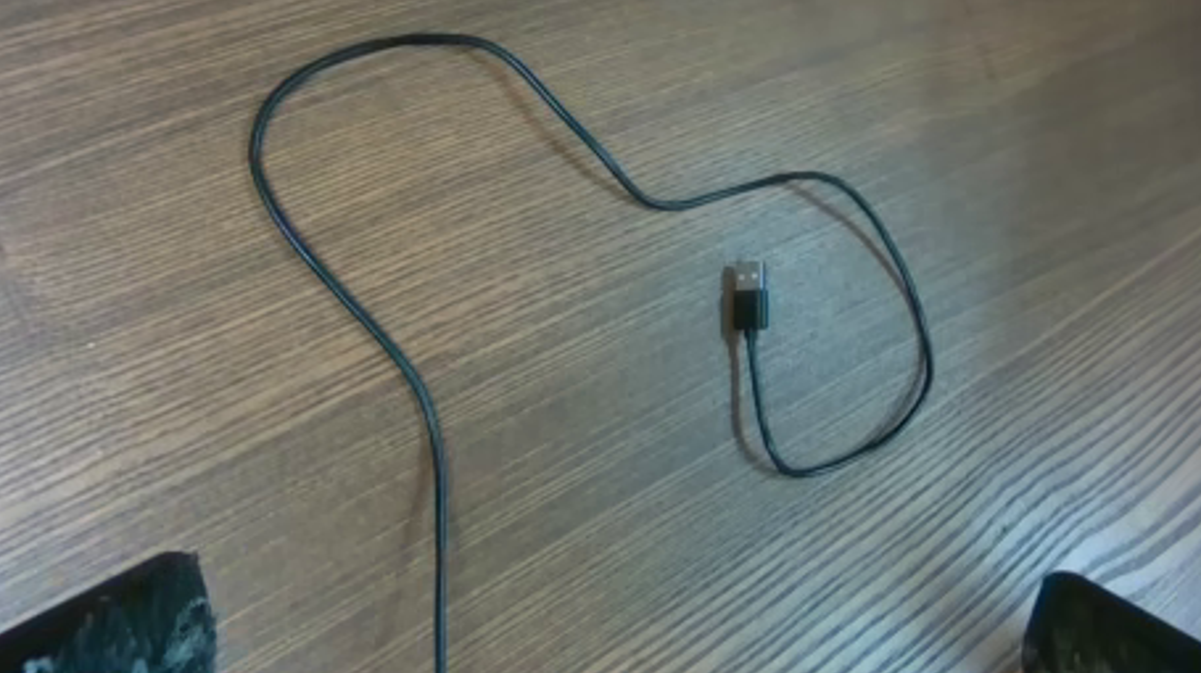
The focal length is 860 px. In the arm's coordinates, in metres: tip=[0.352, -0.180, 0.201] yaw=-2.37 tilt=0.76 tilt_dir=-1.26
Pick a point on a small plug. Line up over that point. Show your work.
Small plug: at (748, 286)
Going straight down, the gripper lands at: (376, 519)
Offset right in the image ≈ 0.146 m
Offset up in the image ≈ 0.096 m
Image right, in the arm's axes = (cos(yaw), sin(yaw)) = (cos(-2.37), sin(-2.37)) = (-0.717, -0.697)
Image up, in the arm's axes = (-sin(yaw), cos(yaw)) = (0.697, -0.717)
Move = offset right · image right + offset up · image up = 0.146 · (-0.717, -0.697) + 0.096 · (0.697, -0.717) = (-0.038, -0.171) m
Goal = tip + move = (0.352, -0.180) + (-0.038, -0.171) = (0.314, -0.351) m
Length of the move = √((-0.038)² + (-0.171)²) = 0.175 m
Lined up before the move (within 0.02 m)? 0.175 ≥ 0.02, so no
